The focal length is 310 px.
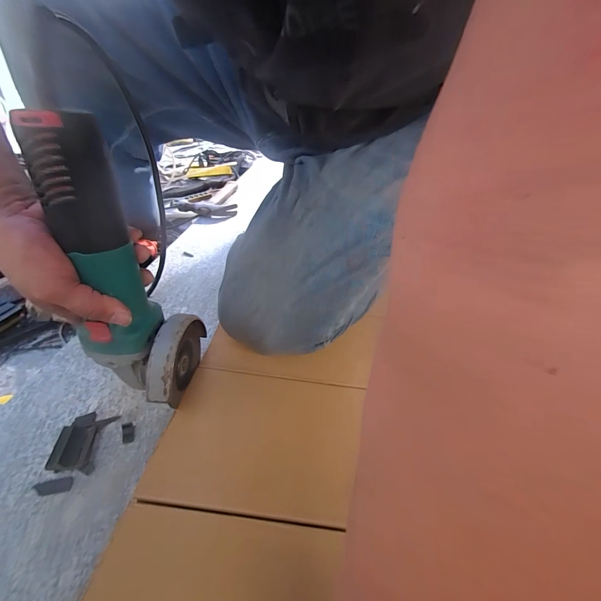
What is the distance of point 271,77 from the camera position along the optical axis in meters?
0.270

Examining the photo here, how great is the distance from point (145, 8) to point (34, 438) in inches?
20.07

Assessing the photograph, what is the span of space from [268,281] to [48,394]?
294 millimetres

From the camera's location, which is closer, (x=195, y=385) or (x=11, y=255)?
(x=11, y=255)

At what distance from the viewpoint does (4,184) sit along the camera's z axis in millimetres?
242

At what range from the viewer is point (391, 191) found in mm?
320

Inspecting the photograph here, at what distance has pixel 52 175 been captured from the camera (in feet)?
0.737

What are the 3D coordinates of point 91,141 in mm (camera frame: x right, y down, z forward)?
(-157, -119, 230)

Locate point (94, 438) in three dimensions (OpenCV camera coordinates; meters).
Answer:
(-0.211, 0.141, 0.315)

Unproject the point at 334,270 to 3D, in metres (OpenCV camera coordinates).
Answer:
(0.036, -0.031, 0.322)

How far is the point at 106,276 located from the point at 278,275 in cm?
15.7

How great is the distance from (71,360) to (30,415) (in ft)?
0.263

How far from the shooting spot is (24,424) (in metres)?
0.329

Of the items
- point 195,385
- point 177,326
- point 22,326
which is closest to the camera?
point 177,326

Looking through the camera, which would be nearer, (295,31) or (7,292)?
(295,31)

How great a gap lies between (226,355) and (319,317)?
15.0cm

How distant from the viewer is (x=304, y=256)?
0.321 m

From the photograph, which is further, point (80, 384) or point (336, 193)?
point (80, 384)

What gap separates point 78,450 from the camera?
299 millimetres

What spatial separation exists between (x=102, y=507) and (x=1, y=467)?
0.113m

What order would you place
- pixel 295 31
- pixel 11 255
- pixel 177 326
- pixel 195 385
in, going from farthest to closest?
pixel 195 385 → pixel 177 326 → pixel 11 255 → pixel 295 31

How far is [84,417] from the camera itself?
0.335 m

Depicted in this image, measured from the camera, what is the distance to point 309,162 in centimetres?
36.6
